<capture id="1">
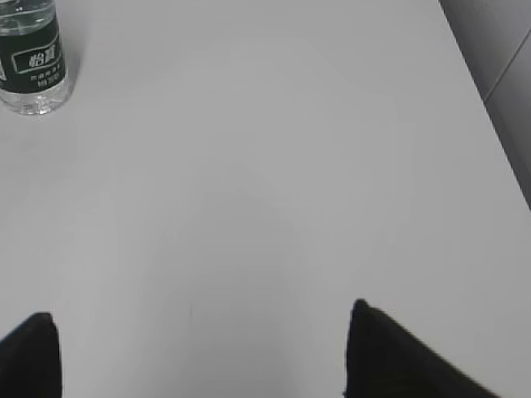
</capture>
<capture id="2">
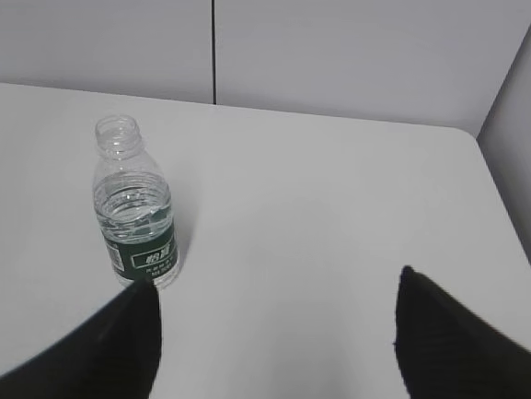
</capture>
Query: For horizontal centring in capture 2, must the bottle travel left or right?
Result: right
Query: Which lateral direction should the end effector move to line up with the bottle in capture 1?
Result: left
